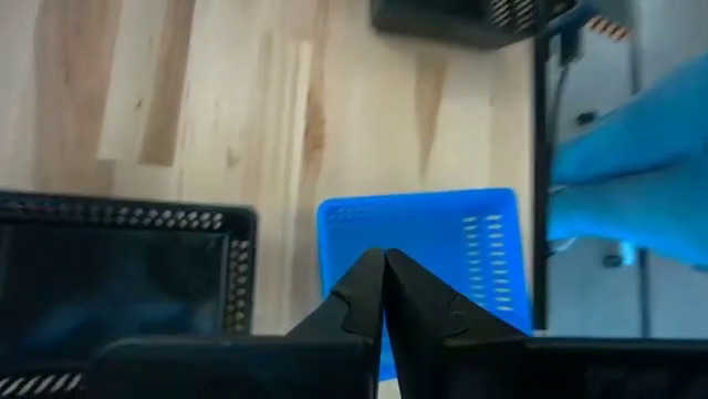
alignment move for the black basket at column 122, row 267? Tell me briefly.
Answer: 6.4 inches left and 2.5 inches down, then it's aligned.
How far is the fingertip position from the blue basket at column 454, row 227? Answer in a sentence.
Answer: I'd put it at 8.5 inches.
find the forward offset of the black basket at column 122, row 267 from the fingertips along the tool axis
Answer in a sentence.
Answer: It's 4.1 inches.
